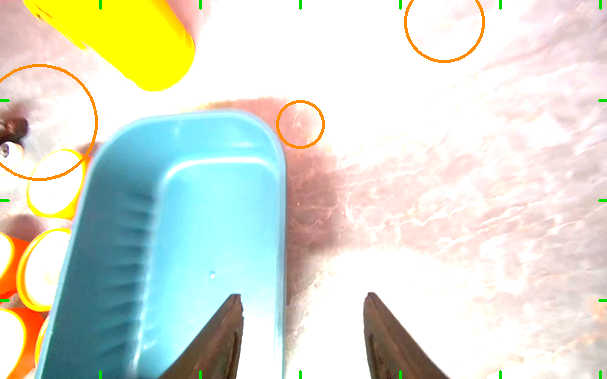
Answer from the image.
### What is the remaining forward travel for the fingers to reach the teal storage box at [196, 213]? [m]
0.118 metres.

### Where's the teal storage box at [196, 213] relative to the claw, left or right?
Left.

